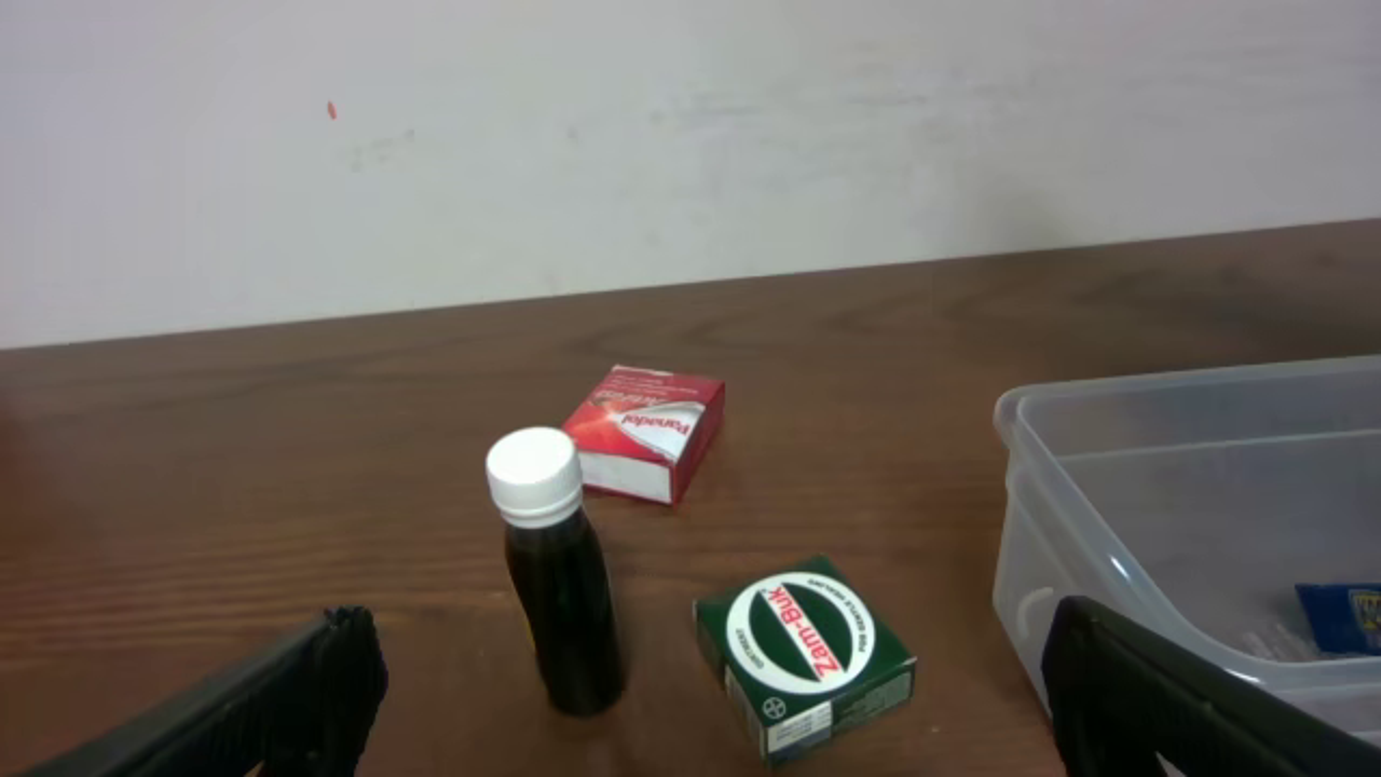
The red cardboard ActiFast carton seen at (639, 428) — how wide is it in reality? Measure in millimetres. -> 76 millimetres
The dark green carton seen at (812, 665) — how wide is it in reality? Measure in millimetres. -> 62 millimetres
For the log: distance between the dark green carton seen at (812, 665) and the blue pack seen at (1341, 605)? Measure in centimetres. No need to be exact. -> 20 centimetres
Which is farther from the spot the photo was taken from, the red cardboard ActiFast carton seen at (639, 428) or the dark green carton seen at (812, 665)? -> the red cardboard ActiFast carton
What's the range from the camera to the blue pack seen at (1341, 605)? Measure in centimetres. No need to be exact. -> 26 centimetres
